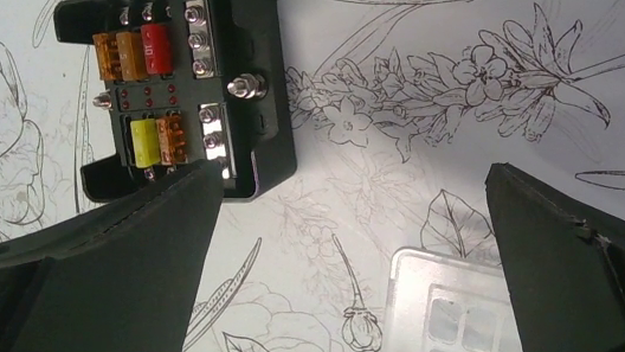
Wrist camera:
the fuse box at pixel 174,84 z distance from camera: 186 millimetres
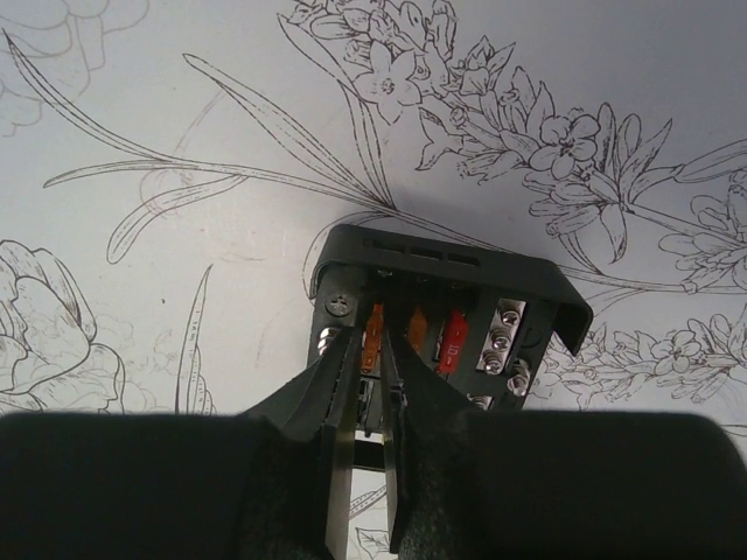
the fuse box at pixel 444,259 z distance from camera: 150 millimetres
